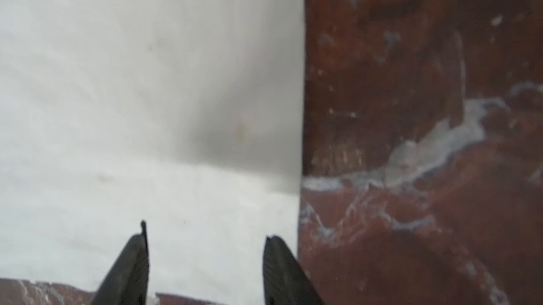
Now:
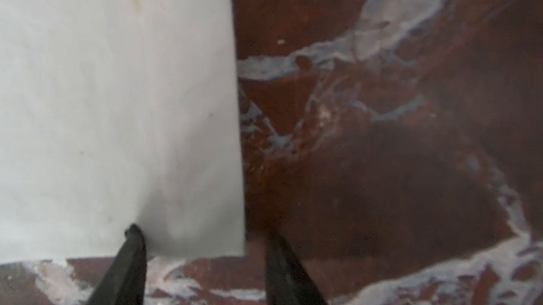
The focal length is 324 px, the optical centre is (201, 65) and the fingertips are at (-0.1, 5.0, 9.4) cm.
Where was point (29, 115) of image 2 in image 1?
[156, 192]
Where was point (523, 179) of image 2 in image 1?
[510, 285]
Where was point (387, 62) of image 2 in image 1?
[406, 190]
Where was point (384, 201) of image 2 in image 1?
[401, 285]
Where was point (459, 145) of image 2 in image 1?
[460, 253]
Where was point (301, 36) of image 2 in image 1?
[347, 166]
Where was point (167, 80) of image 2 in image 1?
[251, 181]
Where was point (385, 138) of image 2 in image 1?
[403, 241]
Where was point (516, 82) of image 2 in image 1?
[502, 216]
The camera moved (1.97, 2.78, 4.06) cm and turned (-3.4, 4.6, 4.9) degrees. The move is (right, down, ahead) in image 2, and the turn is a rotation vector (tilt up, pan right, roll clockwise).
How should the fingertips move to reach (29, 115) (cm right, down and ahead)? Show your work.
In image 1: (156, 192)
Lens distortion: small
Without the rotation = (156, 192) rotated by (3.4, -4.6, -4.9) degrees = (141, 176)
Disparity in x = 141 − 29 = 112 px
Pixels from centre = 141 − 201 = -60 px
Depth = (focal length × move right − pixels from centre × move ahead) / disparity = (324 × 1.97 − (-60) × 4.06) / 112 = (638.28 − (-243.6)) / 112 = 881.88 / 112 = 7.9 cm
Right of the camera = (x − centre x) × depth / focal length = (29 − 201) × 7.9 / 324 = -4.2 cm
Down from the camera = (y − centre y) × depth / focal length = (115 − 65) × 7.9 / 324 = 1.2 cm
From the fingertips = (right, down, depth) − fingertips = (-4.2, 1.2, 7.9) − (-0.1, 5.0, 9.4) = (-4.1, -3.8, -1.5) cm
Between the fingers? no
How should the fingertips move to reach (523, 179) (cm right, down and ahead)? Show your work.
In image 1: (510, 285)
Lens distortion: small
Without the rotation = (510, 285) rotated by (3.4, -4.6, -4.9) degrees = (469, 221)
Disparity in x = 469 − 523 = -54 px
Pixels from centre = 469 − 201 = 268 px
Depth = (focal length × move right − pixels from centre × move ahead) / disparity = (324 × 1.97 − 268 × 4.06) / (-54) = (638.28 − 1088.08) / (-54) = -449.8 / (-54) = 8.3 cm
Right of the camera ≈ 8.3 cm
Down from the camera ≈ 2.8 cm
From the fingertips = (right, down, depth) − fingertips = (8.3, 2.8, 8.3) − (-0.1, 5.0, 9.4) = (8.4, -2.2, -1.1) cm
Between the fingers? no
